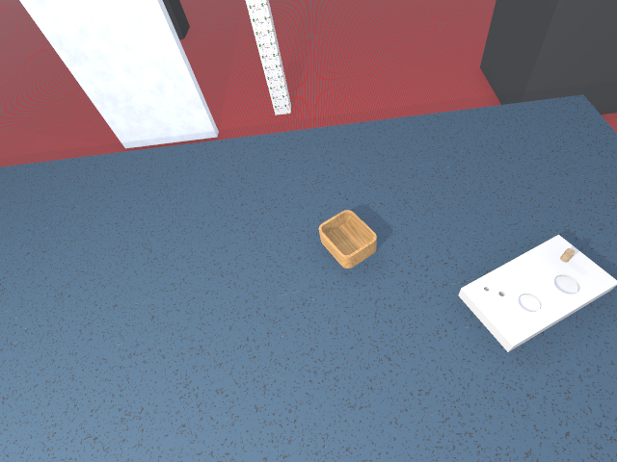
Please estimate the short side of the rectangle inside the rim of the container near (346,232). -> Roughly 5 cm.
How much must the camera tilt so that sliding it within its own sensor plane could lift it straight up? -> Roughly 52°.
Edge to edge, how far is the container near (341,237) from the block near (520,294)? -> Roughly 12 cm.
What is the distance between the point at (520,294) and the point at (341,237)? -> Roughly 23 cm.
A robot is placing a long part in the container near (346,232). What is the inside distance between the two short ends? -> Roughly 6 cm.
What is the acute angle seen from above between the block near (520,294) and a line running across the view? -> Roughly 26°.
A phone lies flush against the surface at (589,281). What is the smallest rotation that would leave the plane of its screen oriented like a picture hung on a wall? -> Roughly 90°.
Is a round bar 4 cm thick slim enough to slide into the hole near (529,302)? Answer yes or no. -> No.
